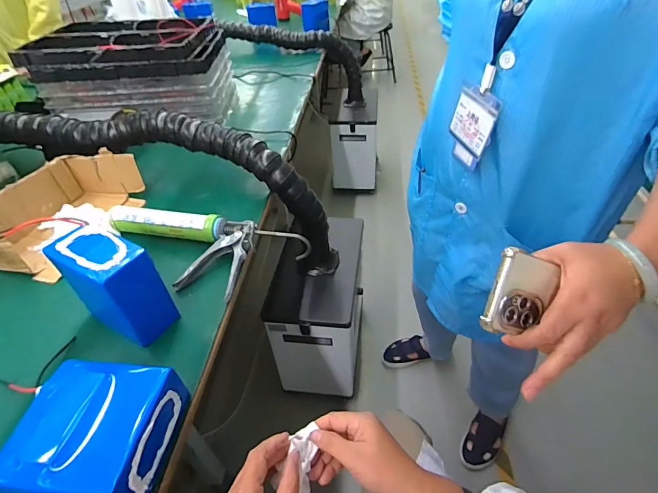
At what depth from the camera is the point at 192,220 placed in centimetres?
74.1

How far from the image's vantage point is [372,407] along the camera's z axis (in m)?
1.302

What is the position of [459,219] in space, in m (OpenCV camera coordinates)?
(0.231, -0.048, 0.654)

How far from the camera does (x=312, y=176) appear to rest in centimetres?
287.8

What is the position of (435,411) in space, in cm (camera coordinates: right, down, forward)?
(35.9, 55.5, 124.7)

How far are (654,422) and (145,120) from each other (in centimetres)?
177.0

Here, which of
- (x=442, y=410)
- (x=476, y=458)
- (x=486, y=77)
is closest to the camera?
(x=486, y=77)

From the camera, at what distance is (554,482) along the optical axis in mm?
1036

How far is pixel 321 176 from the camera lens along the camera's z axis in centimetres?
288.2

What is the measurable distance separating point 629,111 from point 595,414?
126.5 cm

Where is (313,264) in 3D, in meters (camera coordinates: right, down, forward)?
(-0.044, 0.053, 1.089)

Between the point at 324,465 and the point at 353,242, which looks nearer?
the point at 324,465

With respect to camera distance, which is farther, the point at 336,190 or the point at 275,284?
the point at 336,190

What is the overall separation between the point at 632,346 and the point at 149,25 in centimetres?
197.7

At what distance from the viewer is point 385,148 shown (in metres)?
2.340

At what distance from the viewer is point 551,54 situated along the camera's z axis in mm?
435

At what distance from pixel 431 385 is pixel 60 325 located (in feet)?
3.676

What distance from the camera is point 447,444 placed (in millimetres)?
1138

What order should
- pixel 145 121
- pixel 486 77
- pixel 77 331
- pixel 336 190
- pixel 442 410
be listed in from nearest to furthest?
pixel 486 77 < pixel 77 331 < pixel 145 121 < pixel 442 410 < pixel 336 190

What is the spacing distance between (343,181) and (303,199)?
1.226 metres

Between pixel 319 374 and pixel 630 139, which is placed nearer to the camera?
pixel 630 139

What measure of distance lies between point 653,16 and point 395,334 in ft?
3.905

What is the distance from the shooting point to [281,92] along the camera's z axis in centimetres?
137.6
